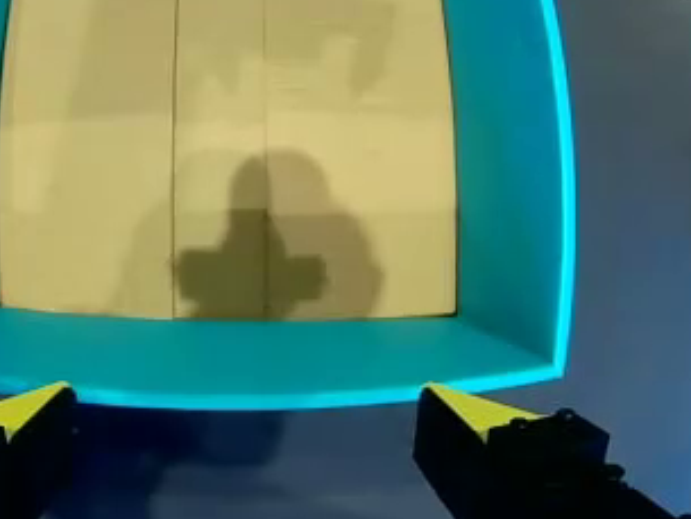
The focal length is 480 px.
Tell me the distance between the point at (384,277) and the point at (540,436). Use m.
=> About 0.276 meters
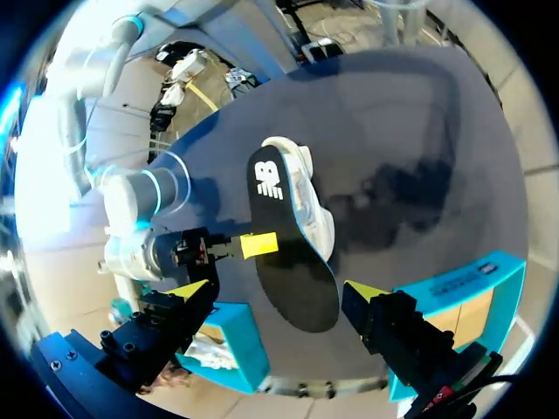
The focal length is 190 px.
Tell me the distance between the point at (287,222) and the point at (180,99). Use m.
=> About 2.444 meters
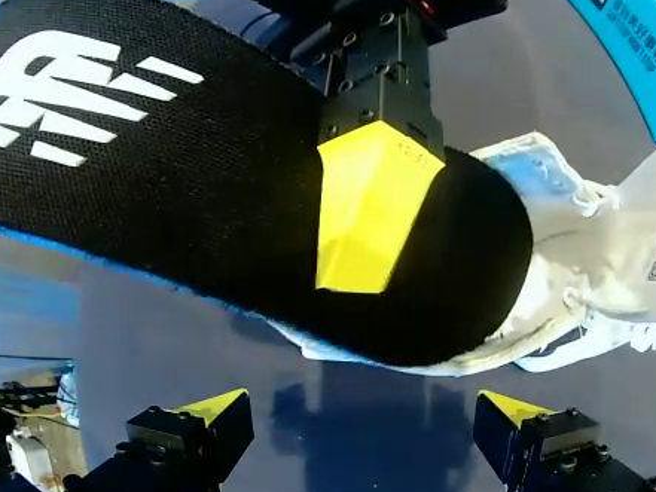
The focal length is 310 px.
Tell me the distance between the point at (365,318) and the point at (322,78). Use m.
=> About 0.076 meters
